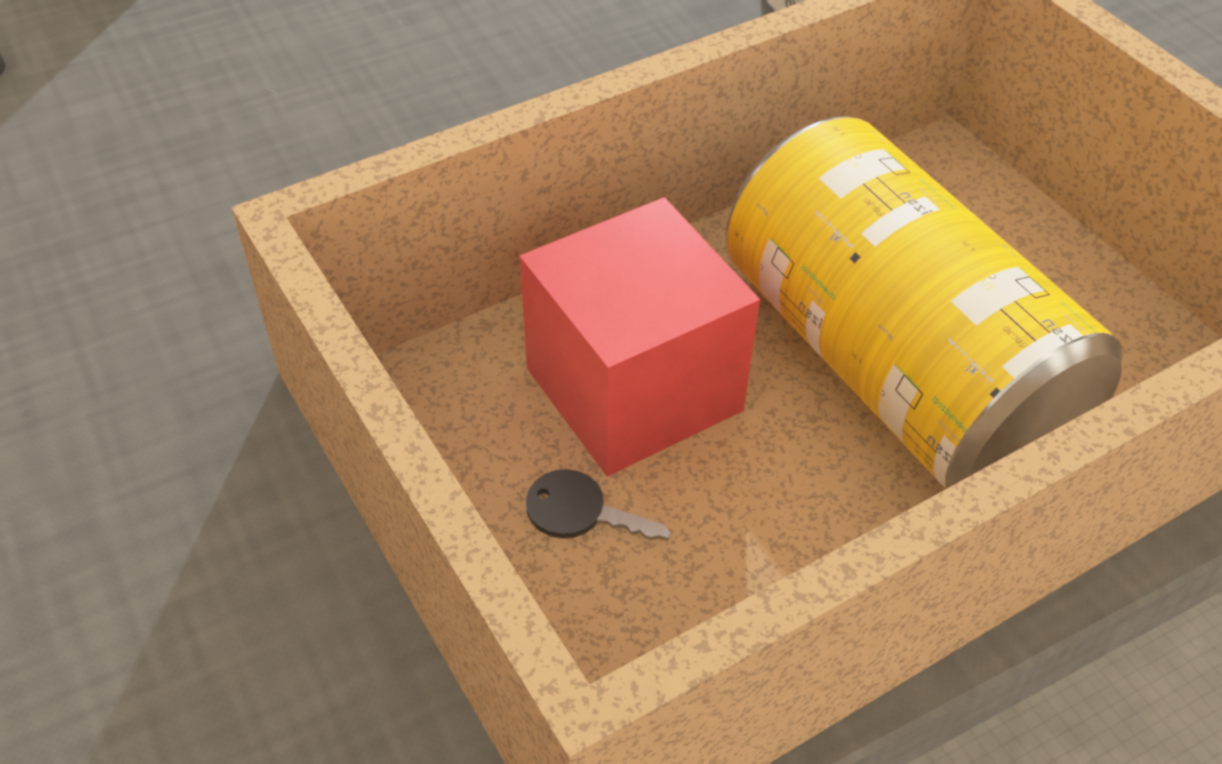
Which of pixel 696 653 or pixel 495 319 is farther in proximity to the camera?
pixel 495 319

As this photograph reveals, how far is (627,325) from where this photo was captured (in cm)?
37.7

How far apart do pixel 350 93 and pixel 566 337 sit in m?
0.208

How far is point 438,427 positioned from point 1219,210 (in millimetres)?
269

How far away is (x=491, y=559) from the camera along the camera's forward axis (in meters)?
0.303

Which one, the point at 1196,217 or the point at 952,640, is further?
the point at 1196,217

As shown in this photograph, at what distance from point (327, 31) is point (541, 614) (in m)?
0.360

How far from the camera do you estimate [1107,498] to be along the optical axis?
352 millimetres

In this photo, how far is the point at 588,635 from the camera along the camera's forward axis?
37.1 centimetres

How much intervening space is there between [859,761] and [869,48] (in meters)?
0.256

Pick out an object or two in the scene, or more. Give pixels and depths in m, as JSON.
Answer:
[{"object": "can", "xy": [916, 300], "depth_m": 0.376}]

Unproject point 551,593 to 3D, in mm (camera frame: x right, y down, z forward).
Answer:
(-18, 63, 379)

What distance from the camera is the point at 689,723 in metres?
0.296

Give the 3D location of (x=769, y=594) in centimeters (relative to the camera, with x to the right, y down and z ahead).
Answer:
(3.7, 4.9, 29.7)

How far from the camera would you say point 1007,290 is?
0.370 meters

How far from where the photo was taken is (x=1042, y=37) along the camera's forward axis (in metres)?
0.466

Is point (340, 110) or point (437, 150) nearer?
point (437, 150)

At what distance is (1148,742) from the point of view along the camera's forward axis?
129.1 centimetres
